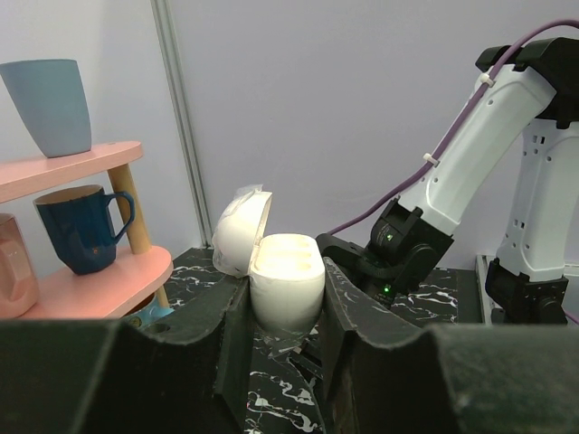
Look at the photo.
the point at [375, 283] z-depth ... 39.4 cm
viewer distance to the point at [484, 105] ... 35.4 cm
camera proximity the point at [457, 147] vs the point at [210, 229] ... the point at [457, 147]
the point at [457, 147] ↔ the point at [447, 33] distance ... 43.4 cm
